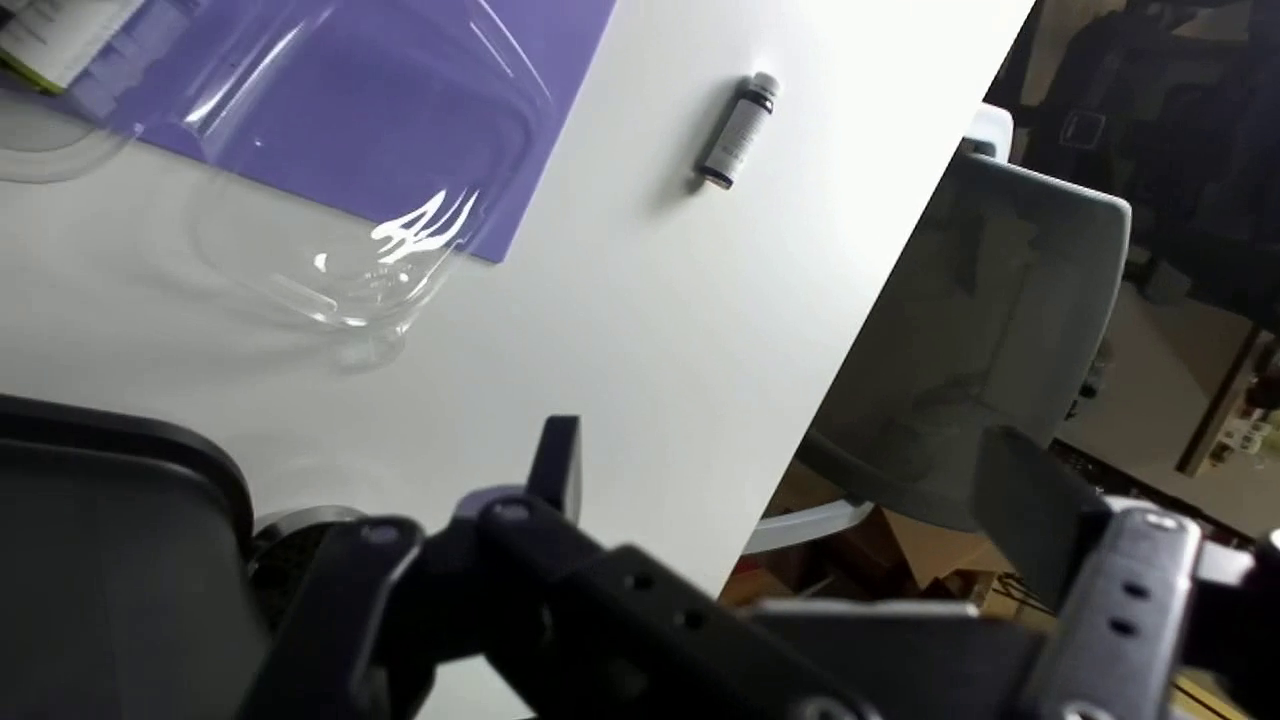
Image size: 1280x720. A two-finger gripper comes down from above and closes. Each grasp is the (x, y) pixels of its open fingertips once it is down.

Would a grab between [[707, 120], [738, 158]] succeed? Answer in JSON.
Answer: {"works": true}

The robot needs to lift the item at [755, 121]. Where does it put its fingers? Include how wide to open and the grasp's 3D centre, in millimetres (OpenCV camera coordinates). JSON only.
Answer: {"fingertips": [[703, 189], [759, 62]], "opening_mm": 90, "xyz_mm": [59, -161, 499]}

